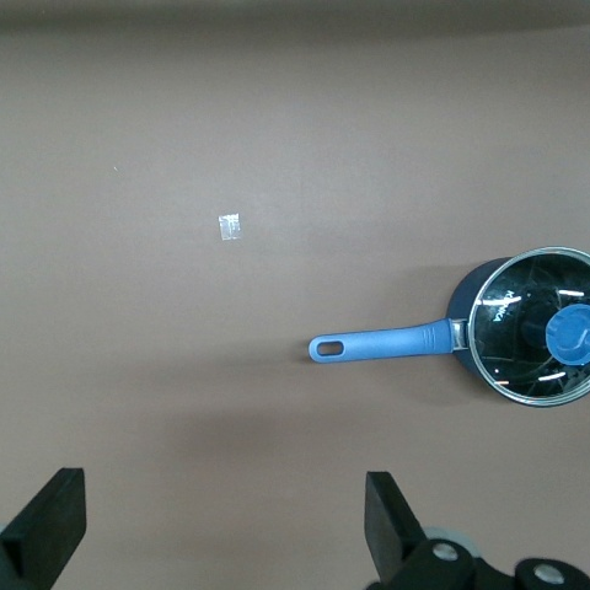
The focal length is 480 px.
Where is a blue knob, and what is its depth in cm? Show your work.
Location: (577, 328)
Edge pixels: (577, 304), (577, 365)
Size in the image = 365 − 304 = 61 px
Actual size ≈ 6.0 cm
Distance from the camera = focal length × actual size / size in the image = 480 × 6.0 / 61 = 47.2 cm
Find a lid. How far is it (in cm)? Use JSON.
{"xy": [546, 322], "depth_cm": 47.3}
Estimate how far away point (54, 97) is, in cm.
58.3
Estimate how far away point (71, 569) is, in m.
0.62
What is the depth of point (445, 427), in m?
0.60
